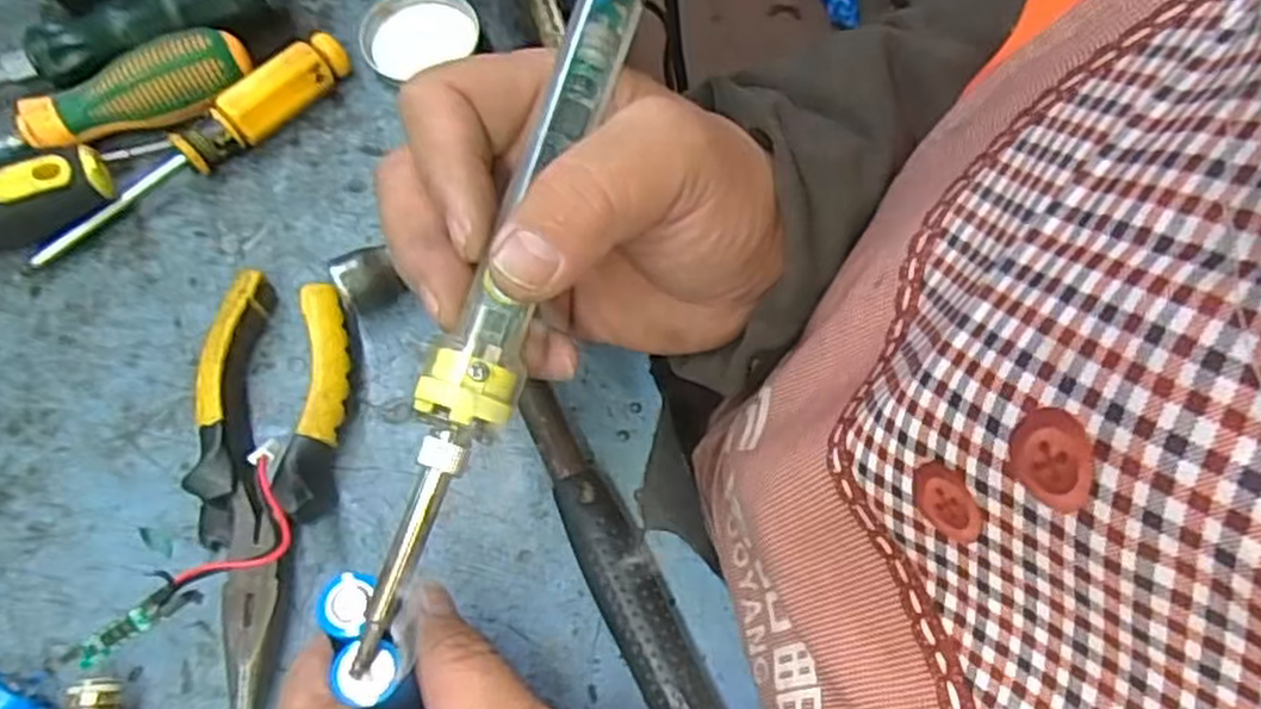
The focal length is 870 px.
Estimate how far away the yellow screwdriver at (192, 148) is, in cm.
35.1
